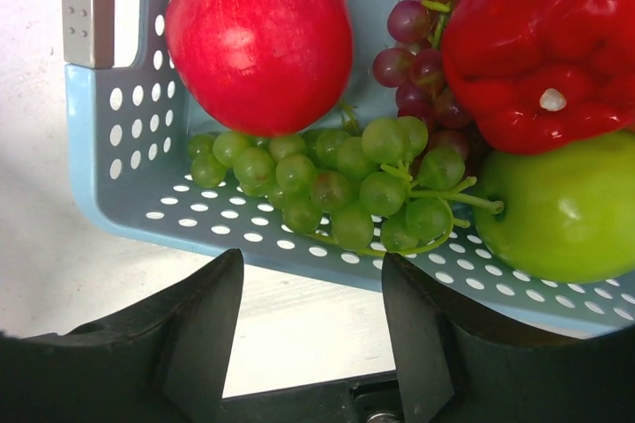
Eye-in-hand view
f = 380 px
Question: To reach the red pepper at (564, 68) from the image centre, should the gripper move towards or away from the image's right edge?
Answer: towards

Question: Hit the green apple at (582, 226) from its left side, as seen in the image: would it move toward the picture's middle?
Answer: no

